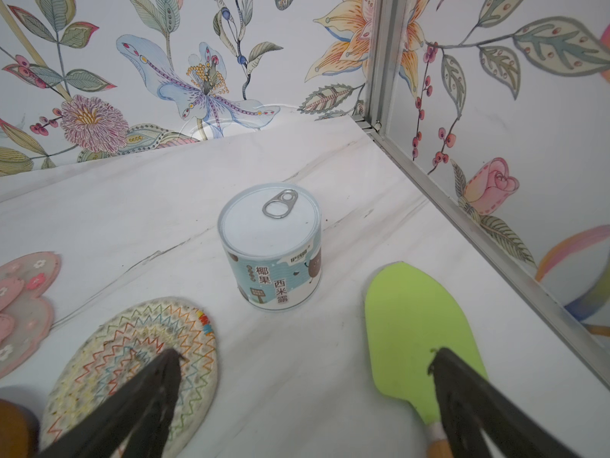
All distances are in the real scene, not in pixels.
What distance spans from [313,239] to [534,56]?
251 mm

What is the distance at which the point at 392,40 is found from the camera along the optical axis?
1.261 ft

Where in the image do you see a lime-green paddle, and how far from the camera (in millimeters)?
(414, 325), 184 millimeters

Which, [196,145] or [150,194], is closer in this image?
[150,194]

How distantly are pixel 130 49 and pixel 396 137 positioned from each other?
43.0 centimetres

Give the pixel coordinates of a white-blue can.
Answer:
(272, 245)

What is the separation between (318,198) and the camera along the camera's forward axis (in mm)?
291

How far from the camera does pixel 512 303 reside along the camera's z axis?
0.196 metres

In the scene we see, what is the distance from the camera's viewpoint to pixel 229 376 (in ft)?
0.569

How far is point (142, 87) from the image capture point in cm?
38.2

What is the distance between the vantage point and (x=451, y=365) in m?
0.086

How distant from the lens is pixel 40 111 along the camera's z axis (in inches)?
14.39

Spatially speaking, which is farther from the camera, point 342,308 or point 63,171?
point 63,171

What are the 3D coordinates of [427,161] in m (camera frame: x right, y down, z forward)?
(0.184, -0.096, 0.382)

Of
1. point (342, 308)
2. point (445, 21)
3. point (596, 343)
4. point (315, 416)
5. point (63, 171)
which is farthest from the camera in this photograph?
point (63, 171)

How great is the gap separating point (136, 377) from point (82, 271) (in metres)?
0.222

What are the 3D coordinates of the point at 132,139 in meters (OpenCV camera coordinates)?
(-0.287, -0.140, 0.418)

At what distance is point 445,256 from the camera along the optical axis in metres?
0.228

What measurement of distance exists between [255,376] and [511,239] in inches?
11.36
